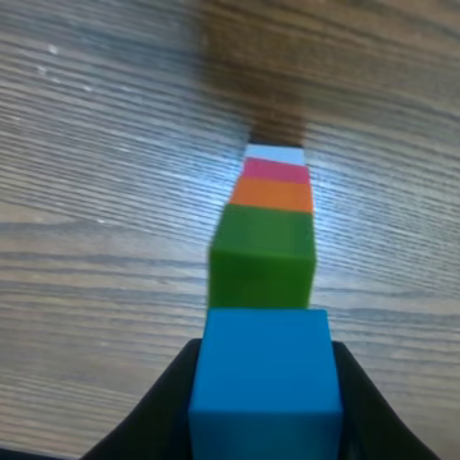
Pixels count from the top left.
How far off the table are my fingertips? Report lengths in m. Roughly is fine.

approximately 0.11 m

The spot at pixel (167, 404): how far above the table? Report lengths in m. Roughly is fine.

approximately 0.14 m

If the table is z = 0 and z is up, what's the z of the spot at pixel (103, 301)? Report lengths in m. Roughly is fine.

approximately 0.00 m

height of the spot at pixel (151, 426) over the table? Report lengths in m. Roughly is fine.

approximately 0.14 m

